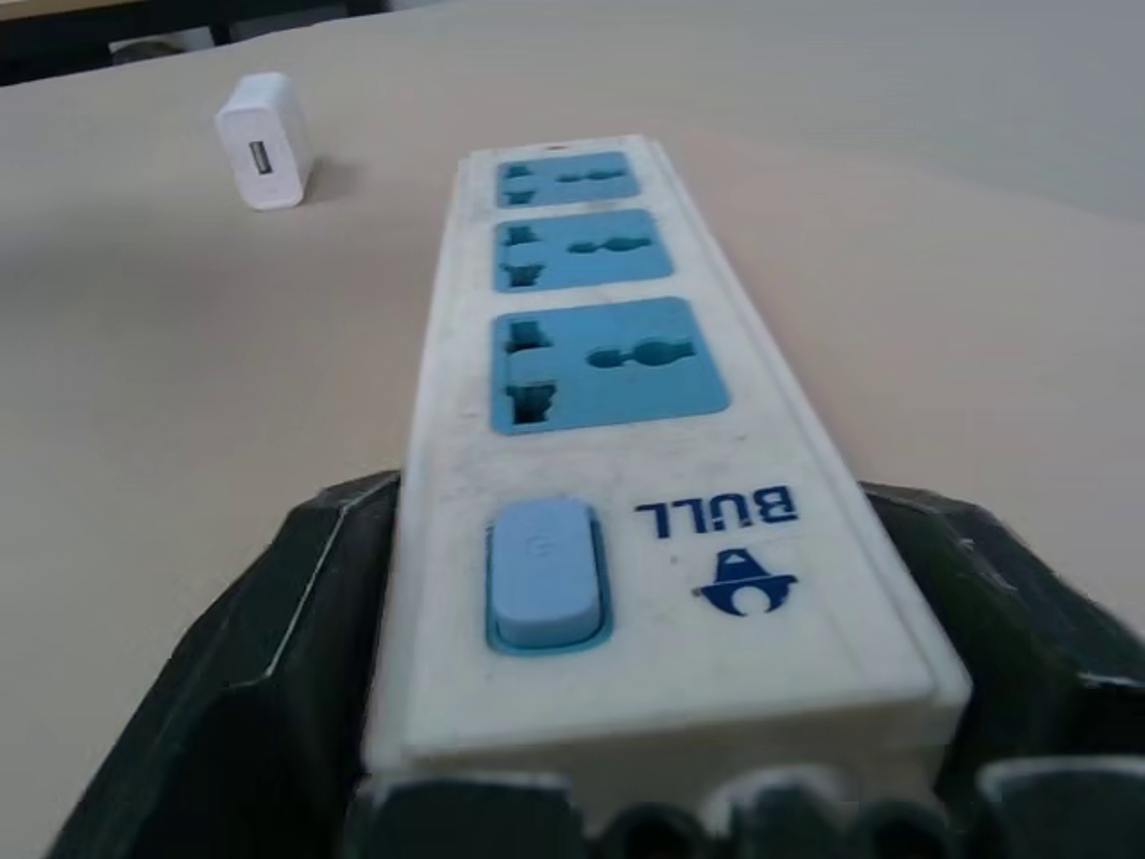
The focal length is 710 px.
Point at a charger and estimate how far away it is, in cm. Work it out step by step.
Position in the image: (265, 142)
Edge pixels: (246, 78), (285, 208)
Size in pixels = sqrt((285 - 246)**2 + (208 - 78)**2) = 136 px
Physical size ~ 5.6 cm
Depth = focal length * physical size / size in pixels = 710 * 5.6 / 136 = 29.2 cm
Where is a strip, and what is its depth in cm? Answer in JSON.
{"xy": [609, 432], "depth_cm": 9.0}
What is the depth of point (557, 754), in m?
0.062
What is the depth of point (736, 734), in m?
0.063
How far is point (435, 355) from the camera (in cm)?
11.0
